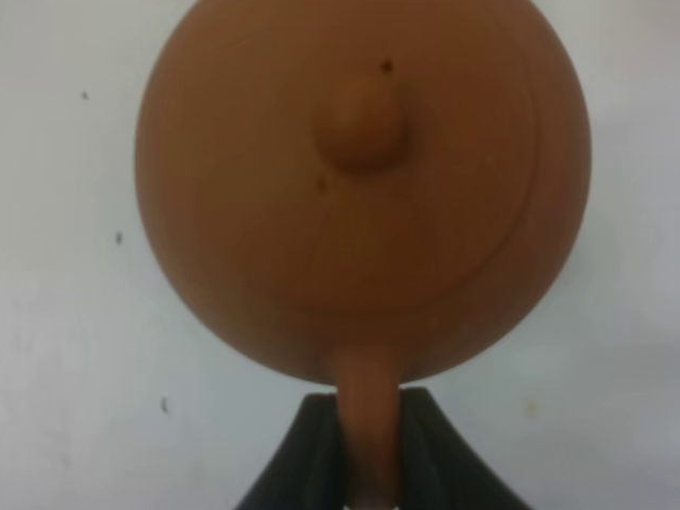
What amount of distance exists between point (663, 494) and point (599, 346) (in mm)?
65

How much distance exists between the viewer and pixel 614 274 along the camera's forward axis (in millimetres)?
287

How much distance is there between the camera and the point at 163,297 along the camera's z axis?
264mm

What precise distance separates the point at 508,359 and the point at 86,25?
0.232 metres

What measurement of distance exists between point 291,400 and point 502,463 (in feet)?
0.296

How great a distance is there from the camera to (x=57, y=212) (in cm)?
26.7

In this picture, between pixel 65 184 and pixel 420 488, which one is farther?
pixel 65 184

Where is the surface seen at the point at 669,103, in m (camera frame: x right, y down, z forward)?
(0.154, -0.071, 0.306)

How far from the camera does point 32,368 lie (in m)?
0.254

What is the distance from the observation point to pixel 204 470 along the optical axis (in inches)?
9.99

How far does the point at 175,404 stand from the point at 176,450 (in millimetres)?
18

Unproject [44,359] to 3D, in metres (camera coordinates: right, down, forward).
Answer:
(-0.116, 0.041, 0.255)

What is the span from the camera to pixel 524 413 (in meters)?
0.271

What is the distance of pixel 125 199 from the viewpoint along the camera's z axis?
0.888ft

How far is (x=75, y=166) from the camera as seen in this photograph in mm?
271

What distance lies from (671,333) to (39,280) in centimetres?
26.8

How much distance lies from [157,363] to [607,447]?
0.189 m

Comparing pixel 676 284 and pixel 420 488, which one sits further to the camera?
pixel 676 284

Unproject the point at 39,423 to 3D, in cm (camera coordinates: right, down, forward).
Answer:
(-11.6, 6.5, 25.1)

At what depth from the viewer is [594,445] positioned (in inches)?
10.70
